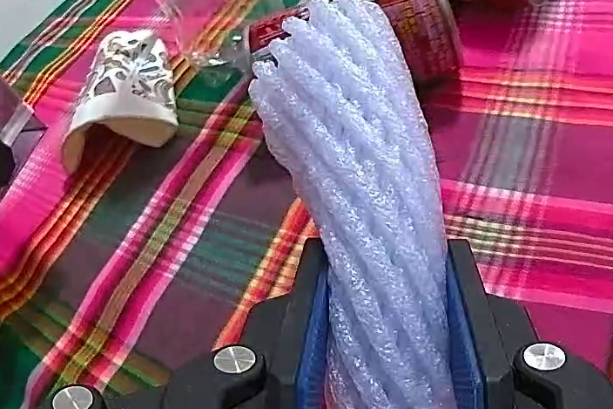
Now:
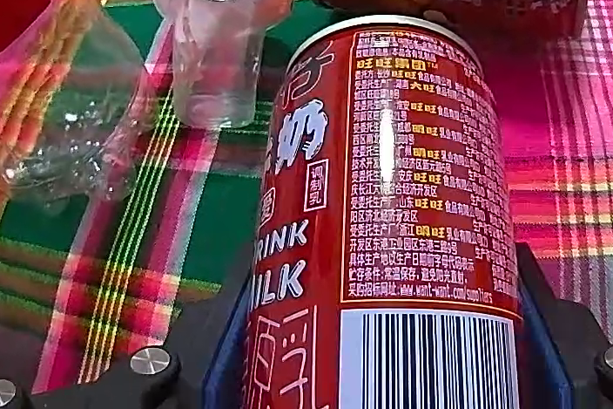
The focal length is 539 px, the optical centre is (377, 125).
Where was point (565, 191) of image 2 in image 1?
[501, 83]
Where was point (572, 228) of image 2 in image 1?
[498, 101]
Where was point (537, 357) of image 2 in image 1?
on the gripper
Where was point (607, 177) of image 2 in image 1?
[531, 79]
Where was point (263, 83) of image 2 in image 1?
hidden
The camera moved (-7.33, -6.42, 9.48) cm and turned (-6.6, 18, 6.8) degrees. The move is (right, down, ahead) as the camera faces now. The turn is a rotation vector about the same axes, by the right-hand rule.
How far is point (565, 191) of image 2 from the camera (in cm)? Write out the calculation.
In image 1: (501, 83)
Lens distortion: too large to triangulate
Depth by eye ≈ 13.6 cm
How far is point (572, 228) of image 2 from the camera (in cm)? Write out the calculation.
In image 1: (498, 101)
Lens distortion: too large to triangulate
Depth by eye ≈ 13.0 cm
